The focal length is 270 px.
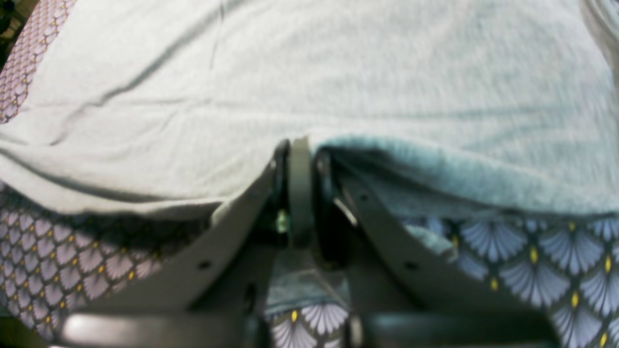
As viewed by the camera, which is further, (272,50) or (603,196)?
(272,50)

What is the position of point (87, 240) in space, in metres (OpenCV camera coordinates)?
(-0.218, 0.065, 0.258)

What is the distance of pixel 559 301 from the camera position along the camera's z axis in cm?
13.7

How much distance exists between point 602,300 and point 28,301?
1.508 ft

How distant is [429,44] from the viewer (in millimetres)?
199

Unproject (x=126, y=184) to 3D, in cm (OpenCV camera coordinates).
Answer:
(-17.5, 1.0, 25.2)

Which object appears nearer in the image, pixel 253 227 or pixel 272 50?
pixel 253 227

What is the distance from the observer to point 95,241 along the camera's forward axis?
255 mm

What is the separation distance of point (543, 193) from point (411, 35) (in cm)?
14.3

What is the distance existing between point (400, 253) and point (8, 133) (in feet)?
1.703

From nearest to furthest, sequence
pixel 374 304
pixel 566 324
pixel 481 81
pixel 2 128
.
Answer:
pixel 374 304 → pixel 566 324 → pixel 481 81 → pixel 2 128

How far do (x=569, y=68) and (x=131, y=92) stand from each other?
39.1cm

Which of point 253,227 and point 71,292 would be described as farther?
point 71,292

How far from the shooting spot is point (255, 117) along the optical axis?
0.234 meters

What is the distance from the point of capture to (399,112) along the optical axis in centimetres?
19.2

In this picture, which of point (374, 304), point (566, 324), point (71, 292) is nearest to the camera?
point (374, 304)

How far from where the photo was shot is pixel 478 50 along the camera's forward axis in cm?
18.6

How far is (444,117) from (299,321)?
16.6cm

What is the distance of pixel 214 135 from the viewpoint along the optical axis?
244 mm

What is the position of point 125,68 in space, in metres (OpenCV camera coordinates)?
(-0.219, -0.125, 0.312)

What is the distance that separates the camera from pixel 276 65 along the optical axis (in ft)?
0.796

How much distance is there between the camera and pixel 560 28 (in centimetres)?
17.3
